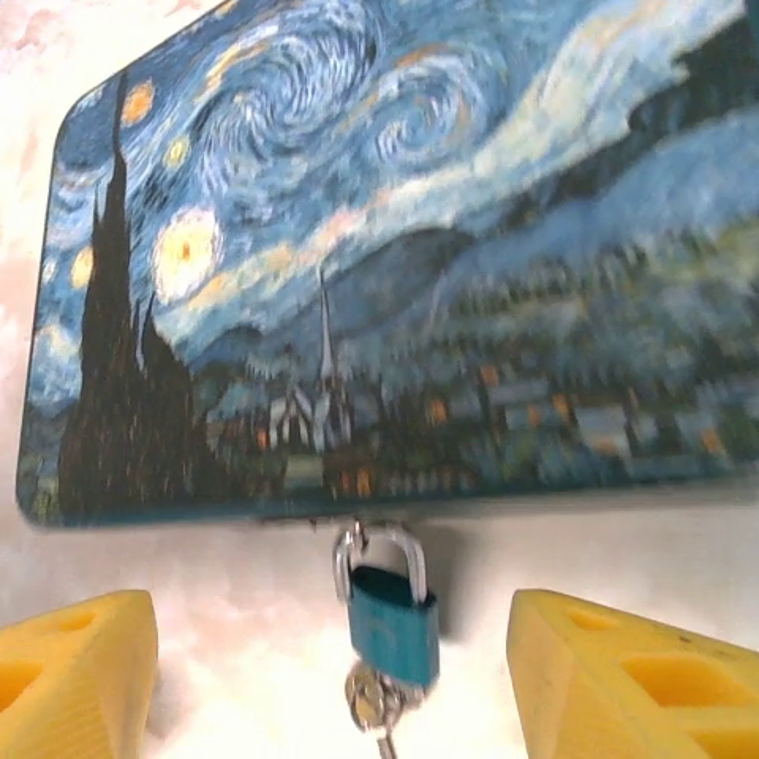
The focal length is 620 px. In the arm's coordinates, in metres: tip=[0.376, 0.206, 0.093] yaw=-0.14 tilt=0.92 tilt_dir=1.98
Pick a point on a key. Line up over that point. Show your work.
Key: at (373, 704)
Spot straight below the gripper: (359, 618)
Gap right in the image ≈ -0.042 m, ignoring height (the point only appears right of the landing spot because of the viewpoint)
Gap up in the image ≈ -0.028 m
Image right, in the arm's axes = (cos(yaw), sin(yaw)) = (cos(-0.14), sin(-0.14)) = (0.990, -0.140)
Image up, in the arm's axes = (-sin(yaw), cos(yaw)) = (0.140, 0.990)
Move = gap right × image right + gap up × image up = -0.042 × (0.990, -0.140) + (-0.028) × (0.140, 0.990) = (-0.045, -0.022) m
New position = tip + move = (0.376, 0.206) + (-0.045, -0.022) = (0.331, 0.184) m
Distance to move = √((-0.045)² + (-0.022)²) = 0.050 m
Lined up before moving (within 0.02 m)? 0.050 ≥ 0.02, so no
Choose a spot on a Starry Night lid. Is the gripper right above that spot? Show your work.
Starry Night lid: at (424, 252)
Spot straight below the gripper: (359, 618)
Gap right in the image ≈ 0.016 m
Gap up in the image ≈ 0.059 m
Image right, in the arm's axes = (cos(yaw), sin(yaw)) = (cos(-0.14), sin(-0.14)) = (0.990, -0.140)
Image up, in the arm's axes = (-sin(yaw), cos(yaw)) = (0.140, 0.990)
Move = gap right × image right + gap up × image up = 0.016 × (0.990, -0.140) + 0.059 × (0.140, 0.990) = (0.024, 0.056) m
New position = tip + move = (0.376, 0.206) + (0.024, 0.056) = (0.400, 0.262) m
Distance to move = √(0.024² + 0.056²) = 0.061 m
Lined up (within 0.02 m)? 0.061 ≥ 0.02, so no
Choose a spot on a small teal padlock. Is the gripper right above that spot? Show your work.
Small teal padlock: at (394, 623)
Spot straight below the gripper: (359, 618)
Gap right in the image ≈ -0.022 m, ignoring height (the point only appears right of the landing spot because of the viewpoint)
Gap up in the image ≈ -0.005 m
Image right, in the arm's axes = (cos(yaw), sin(yaw)) = (cos(-0.14), sin(-0.14)) = (0.990, -0.140)
Image up, in the arm's axes = (-sin(yaw), cos(yaw)) = (0.140, 0.990)
Move = gap right × image right + gap up × image up = -0.022 × (0.990, -0.140) + (-0.005) × (0.140, 0.990) = (-0.022, -0.002) m
New position = tip + move = (0.376, 0.206) + (-0.022, -0.002) = (0.354, 0.204) m
Distance to move = √((-0.022)² + (-0.002)²) = 0.022 m
Lined up (within 0.02 m)? 0.022 ≥ 0.02, so no
